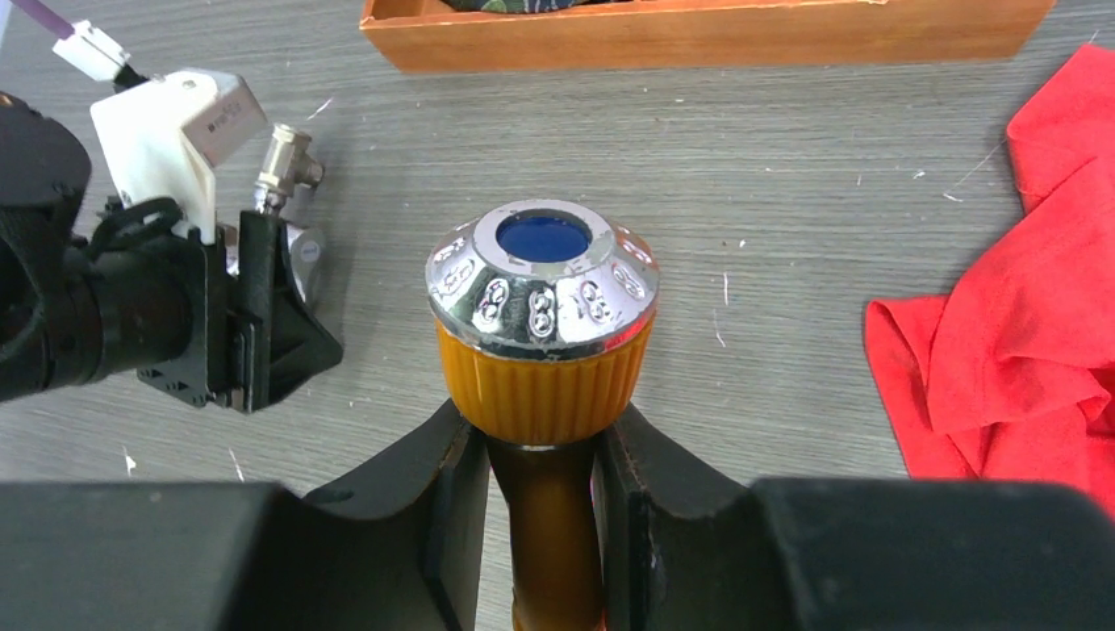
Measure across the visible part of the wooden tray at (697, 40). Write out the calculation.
Actual span ~ 34.3 cm
Opposite edges: (366, 36), (1030, 36)
Apparent span = 1030 - 366 = 664 px
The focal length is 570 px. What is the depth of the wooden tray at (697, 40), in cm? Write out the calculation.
Distance = focal length * actual span / apparent span = 570 * 34.3 / 664 = 29.4 cm
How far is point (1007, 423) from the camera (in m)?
0.229
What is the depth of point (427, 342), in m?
0.344
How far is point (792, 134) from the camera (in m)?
0.293
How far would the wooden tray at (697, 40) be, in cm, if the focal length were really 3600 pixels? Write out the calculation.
Distance = focal length * actual span / apparent span = 3600 * 34.3 / 664 = 186.0 cm
